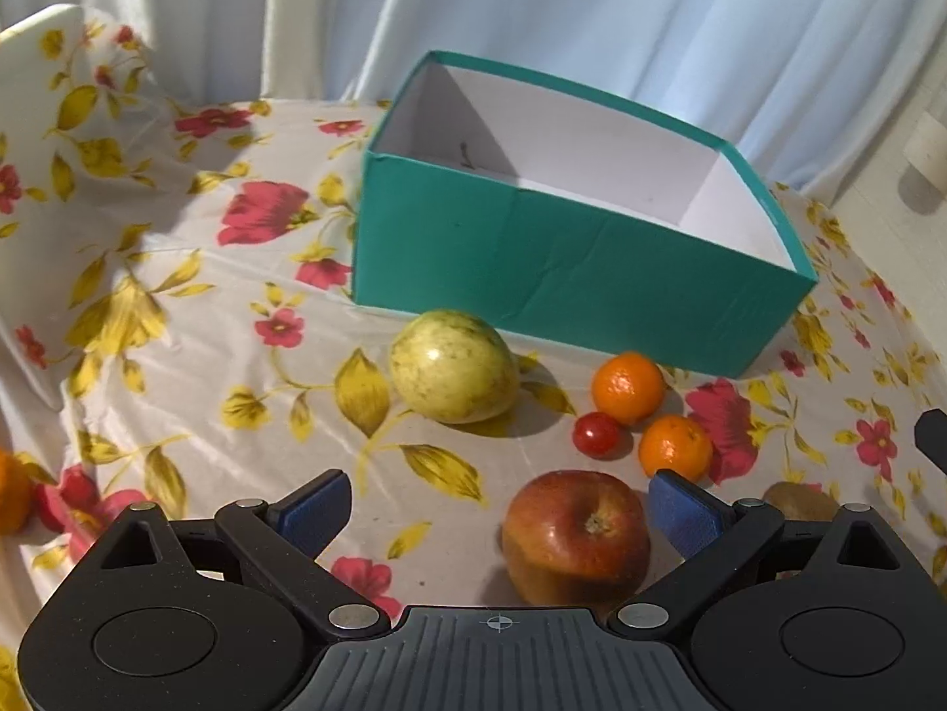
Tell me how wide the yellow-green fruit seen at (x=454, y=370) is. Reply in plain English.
Something like 6.2 cm.
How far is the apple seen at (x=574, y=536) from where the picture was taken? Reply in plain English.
I'd estimate 18.5 cm.
